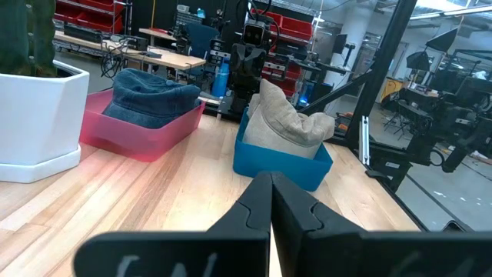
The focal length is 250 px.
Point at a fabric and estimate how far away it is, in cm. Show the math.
Pixel: (152, 100)
Opposite edges: (114, 90), (187, 111)
Size in pixels = sqrt((187 - 114)^2 + (111 - 90)^2) = 76 px
True size ≈ 14.6 cm
Distance = focal length * true size / size in pixels = 250 * 14.6 / 76 = 48.0 cm
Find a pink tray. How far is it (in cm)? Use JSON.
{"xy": [142, 143], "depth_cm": 42.1}
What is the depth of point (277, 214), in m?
0.087
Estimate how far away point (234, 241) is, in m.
0.034
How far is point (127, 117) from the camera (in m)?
0.464
